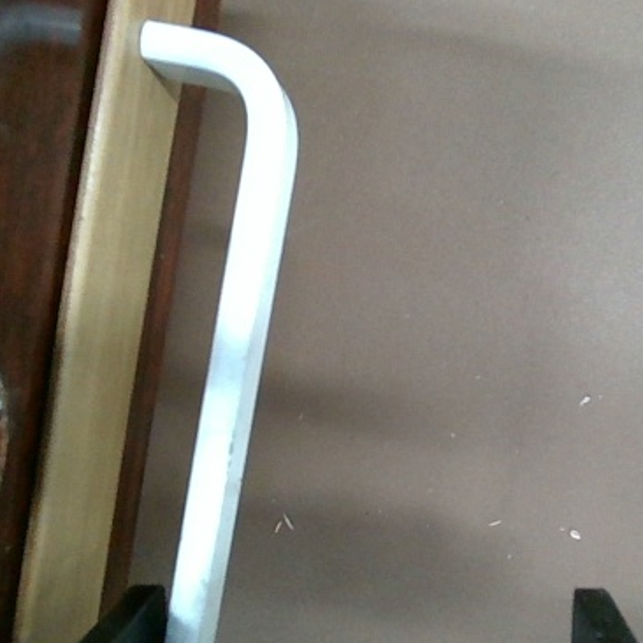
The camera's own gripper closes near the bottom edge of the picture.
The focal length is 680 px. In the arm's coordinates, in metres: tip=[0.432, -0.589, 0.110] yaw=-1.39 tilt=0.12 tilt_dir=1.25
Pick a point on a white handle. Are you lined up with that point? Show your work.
White handle: pixel (195, 57)
Spot straight below the gripper: (421, 510)
Gap right in the picture ~ -0.029 m
Gap up in the picture ~ 0.126 m
Picture right, in the arm's axes = (cos(yaw), sin(yaw)) = (cos(-1.39), sin(-1.39)) = (0.180, -0.984)
Picture up, in the arm's axes = (-sin(yaw), cos(yaw)) = (0.984, 0.180)
Move = gap right * picture right + gap up * picture up = -0.029 * (0.180, -0.984) + 0.126 * (0.984, 0.180) = (0.119, 0.051) m
New position = tip + move = (0.432, -0.589) + (0.119, 0.051) = (0.551, -0.538) m
Length of the move = sqrt(0.119**2 + 0.051**2) = 0.129 m
Lined up (within 0.02 m)? 0.129 >= 0.02, so no
